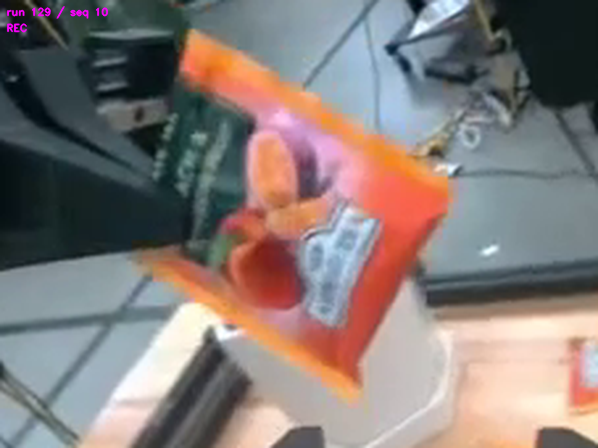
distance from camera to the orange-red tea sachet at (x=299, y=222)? 0.21 m
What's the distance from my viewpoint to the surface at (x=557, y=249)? 2.08 m
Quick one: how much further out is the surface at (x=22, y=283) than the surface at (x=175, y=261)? 3.76 m
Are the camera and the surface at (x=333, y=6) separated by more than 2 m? yes
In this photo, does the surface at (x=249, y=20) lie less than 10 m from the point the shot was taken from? yes
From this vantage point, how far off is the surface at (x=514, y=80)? 2.88 m
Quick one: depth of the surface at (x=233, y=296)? 0.22 m
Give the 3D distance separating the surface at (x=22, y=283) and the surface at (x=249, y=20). 2.39 m
